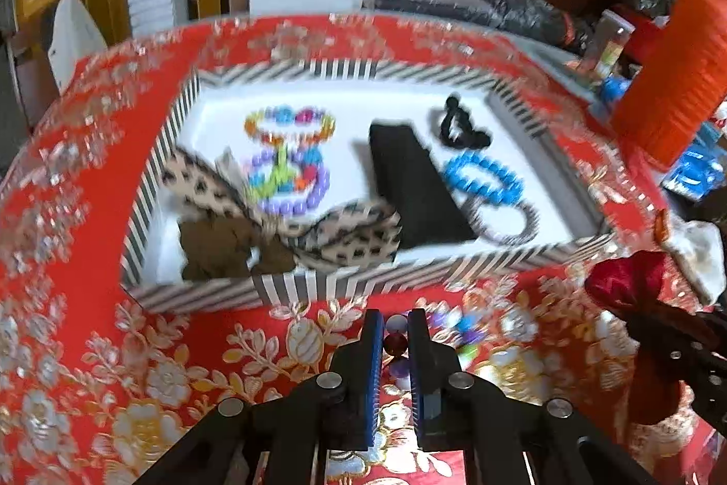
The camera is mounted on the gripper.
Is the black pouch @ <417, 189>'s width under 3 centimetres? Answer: No
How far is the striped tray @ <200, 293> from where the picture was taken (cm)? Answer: 13.4 centimetres
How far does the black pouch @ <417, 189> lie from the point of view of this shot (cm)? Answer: 19.8 centimetres
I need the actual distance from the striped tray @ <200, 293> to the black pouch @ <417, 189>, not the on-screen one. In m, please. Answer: 0.139 metres
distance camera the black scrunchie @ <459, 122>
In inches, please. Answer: 11.8 inches
